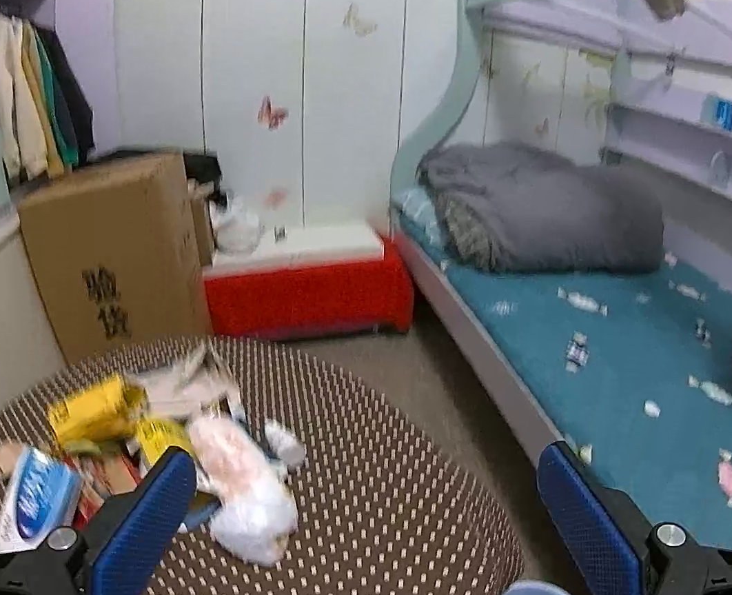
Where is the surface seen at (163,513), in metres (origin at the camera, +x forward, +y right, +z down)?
(0.083, -0.048, 0.050)

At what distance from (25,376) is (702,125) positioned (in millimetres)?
2472

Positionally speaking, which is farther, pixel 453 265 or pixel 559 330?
pixel 453 265

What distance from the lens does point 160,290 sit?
1076 mm

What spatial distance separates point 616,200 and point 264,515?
4.978 ft

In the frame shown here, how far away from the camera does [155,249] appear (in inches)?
39.87

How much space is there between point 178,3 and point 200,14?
115 mm

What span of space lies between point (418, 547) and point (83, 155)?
4.900ft

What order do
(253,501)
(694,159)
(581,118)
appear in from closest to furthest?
(253,501), (694,159), (581,118)

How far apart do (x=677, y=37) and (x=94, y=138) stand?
2507 mm

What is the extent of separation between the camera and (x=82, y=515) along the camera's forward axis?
24.2 cm

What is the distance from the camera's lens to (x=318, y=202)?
1788mm

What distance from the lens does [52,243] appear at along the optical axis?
91.2cm

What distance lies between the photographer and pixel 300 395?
437 millimetres

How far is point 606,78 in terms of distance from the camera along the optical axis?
171.2 cm

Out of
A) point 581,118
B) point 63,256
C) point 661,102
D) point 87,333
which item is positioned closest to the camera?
point 63,256

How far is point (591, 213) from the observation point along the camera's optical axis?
51.15 inches

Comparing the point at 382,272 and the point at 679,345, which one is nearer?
the point at 679,345

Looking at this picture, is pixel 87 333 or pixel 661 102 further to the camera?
pixel 661 102

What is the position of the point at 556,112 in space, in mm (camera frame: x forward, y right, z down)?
(1772, 912, -907)

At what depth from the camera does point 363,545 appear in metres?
0.28

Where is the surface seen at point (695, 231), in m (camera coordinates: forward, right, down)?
(1.448, 1.452, -0.323)

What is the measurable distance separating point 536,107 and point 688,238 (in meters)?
0.93
